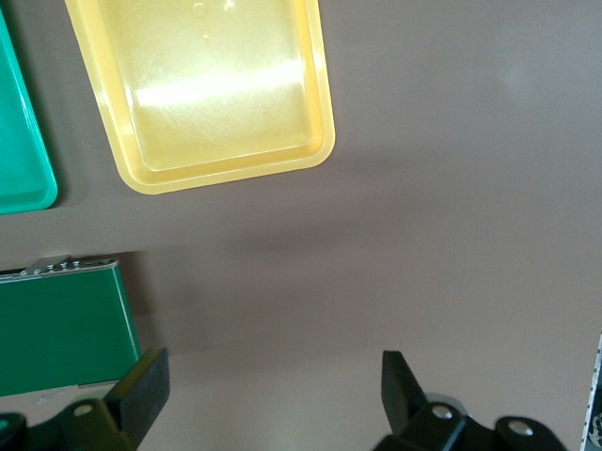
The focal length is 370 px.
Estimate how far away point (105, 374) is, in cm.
46.0
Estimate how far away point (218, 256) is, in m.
0.504
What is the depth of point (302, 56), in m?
0.441
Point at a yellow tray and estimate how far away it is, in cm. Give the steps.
Position in the image: (212, 91)
Opposite edges: (97, 98), (325, 68)
Size in the image = sqrt((325 - 97)**2 + (98 - 68)**2) = 230 px
Real size ~ 26.3 cm
Distance = focal length * real size / size in the image = 370 * 26.3 / 230 = 42.3 cm
